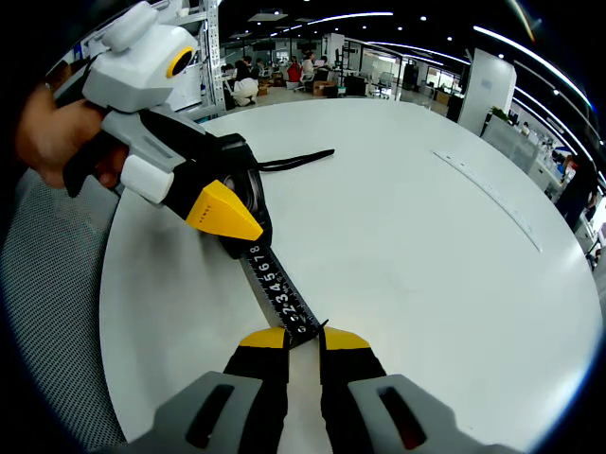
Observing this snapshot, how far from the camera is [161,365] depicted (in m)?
0.10

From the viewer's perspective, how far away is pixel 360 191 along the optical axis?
0.730 ft

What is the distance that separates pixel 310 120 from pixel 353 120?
10.4 centimetres

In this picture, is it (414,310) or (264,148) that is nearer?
(414,310)

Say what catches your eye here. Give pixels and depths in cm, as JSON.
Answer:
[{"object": "blade", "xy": [276, 288], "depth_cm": 13.2}]

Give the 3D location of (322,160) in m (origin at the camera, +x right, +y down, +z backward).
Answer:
(0.023, -0.104, -0.269)

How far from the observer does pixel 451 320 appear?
121 millimetres

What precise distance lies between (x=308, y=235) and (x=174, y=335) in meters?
0.14

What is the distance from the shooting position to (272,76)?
421.4 centimetres

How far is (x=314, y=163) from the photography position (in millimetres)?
263

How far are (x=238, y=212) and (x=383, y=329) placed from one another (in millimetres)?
125

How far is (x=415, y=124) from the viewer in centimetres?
45.0

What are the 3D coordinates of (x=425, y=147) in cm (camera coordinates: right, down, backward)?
(25.1, -18.3, -33.8)

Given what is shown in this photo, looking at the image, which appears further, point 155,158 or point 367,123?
point 367,123

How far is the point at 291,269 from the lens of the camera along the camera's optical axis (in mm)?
156

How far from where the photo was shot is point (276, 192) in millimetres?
220

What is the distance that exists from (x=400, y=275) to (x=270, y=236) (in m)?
0.11

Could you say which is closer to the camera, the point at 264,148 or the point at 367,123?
the point at 264,148
